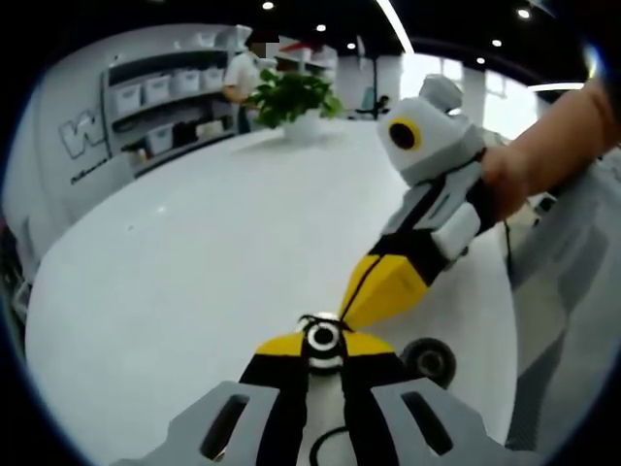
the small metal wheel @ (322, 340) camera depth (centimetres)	12.1
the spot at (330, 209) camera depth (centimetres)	28.9
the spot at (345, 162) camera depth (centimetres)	46.6
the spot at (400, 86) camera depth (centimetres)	343.2
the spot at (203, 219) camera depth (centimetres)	28.5
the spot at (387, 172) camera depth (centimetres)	41.3
